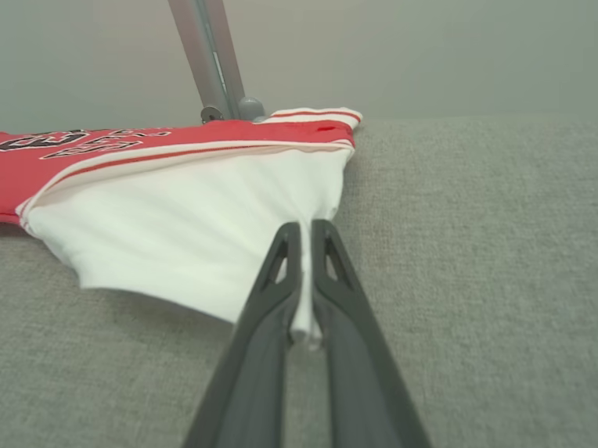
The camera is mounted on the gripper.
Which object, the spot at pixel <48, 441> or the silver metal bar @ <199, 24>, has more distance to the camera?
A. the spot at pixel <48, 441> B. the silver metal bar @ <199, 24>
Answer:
B
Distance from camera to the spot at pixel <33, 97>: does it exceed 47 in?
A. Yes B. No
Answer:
B
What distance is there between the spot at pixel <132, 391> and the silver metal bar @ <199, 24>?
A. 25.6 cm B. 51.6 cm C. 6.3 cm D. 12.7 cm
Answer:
B
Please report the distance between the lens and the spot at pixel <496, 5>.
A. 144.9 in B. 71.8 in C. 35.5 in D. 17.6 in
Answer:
D
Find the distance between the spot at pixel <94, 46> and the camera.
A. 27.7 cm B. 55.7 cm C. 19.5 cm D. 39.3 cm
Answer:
B
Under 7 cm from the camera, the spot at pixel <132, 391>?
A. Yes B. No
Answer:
B
